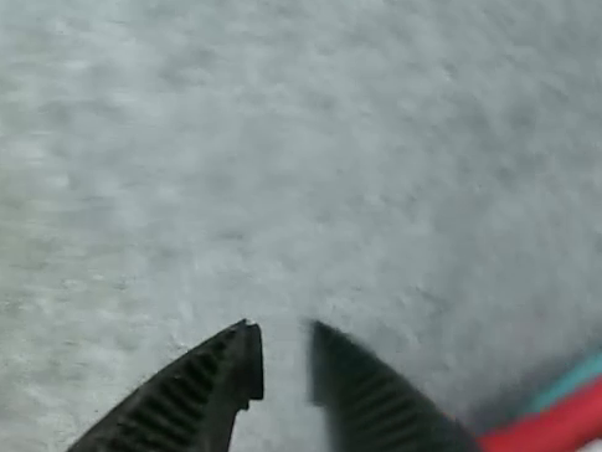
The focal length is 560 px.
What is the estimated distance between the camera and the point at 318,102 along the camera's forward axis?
0.260 m

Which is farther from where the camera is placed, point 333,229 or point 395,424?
point 333,229

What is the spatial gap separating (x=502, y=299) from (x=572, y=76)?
0.108 m

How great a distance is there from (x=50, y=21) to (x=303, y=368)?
19.7 centimetres

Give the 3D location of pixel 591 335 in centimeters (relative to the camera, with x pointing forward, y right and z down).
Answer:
(27.9, 14.2, 5.4)

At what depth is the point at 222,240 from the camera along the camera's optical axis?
10.48 inches

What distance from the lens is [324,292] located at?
27.1 cm

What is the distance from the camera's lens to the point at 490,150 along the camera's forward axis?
10.47 inches

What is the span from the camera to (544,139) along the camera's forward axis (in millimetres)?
266

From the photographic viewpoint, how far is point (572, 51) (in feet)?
0.859

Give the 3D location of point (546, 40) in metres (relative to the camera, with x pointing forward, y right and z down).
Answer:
(0.261, 0.110, -0.083)

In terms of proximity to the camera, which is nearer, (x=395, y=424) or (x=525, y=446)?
(x=395, y=424)

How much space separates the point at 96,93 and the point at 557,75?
210mm

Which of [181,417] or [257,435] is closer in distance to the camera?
[181,417]

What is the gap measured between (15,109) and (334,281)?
0.545 feet

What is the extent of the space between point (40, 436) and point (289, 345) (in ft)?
0.431

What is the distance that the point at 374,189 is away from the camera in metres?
0.266

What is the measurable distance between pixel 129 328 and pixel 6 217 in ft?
0.251

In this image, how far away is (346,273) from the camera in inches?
10.65

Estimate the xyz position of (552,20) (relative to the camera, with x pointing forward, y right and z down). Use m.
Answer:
(0.260, 0.113, -0.092)

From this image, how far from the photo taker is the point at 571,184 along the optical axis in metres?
0.269
